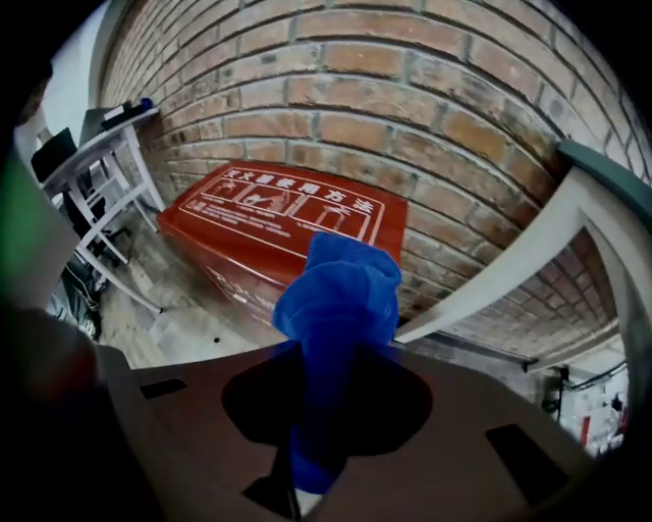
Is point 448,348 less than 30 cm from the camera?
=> no
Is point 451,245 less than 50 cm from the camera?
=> yes
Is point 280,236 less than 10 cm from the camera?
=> no
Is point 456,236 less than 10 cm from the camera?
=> no
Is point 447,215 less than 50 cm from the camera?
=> yes
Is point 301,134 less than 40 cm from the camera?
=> yes
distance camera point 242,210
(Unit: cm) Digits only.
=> 17.0
